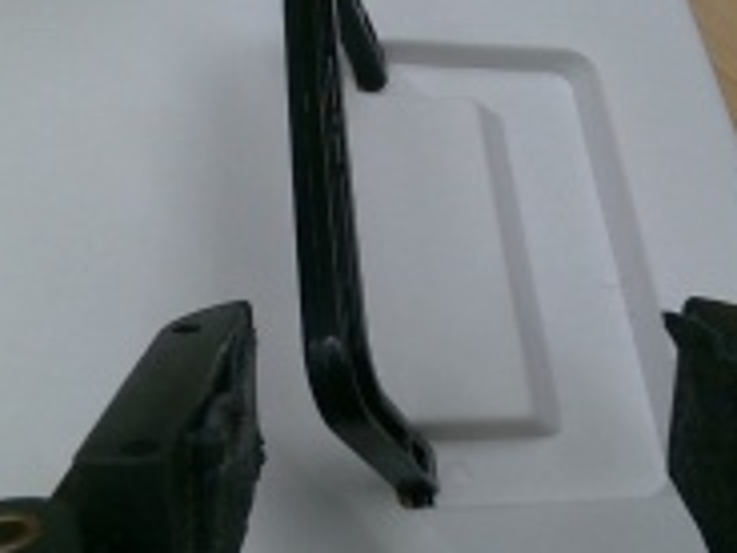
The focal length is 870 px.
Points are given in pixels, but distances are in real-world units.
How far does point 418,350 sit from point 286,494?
0.038m

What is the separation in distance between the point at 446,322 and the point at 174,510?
0.106 m

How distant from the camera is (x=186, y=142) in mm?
182

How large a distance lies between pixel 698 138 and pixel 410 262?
81 mm

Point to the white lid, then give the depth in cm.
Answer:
(146, 226), 17.0 cm

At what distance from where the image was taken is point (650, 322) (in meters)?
0.178

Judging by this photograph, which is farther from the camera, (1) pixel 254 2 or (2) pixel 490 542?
(1) pixel 254 2

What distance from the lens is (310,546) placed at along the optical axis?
143mm

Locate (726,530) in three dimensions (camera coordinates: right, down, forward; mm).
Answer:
(37, 26, 87)

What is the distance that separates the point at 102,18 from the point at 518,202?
3.98 inches

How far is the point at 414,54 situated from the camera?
207 millimetres

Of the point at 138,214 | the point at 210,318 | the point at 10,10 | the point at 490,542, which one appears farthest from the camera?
the point at 10,10

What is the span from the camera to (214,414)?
0.080 meters

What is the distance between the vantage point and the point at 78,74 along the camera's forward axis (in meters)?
0.187

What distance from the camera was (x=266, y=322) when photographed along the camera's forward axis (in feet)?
0.535

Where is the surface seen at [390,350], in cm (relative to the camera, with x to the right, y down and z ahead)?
(0.4, 1.4, 16.5)

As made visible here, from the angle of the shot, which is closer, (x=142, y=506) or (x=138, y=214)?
(x=142, y=506)

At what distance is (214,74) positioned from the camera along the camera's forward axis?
19.2 cm
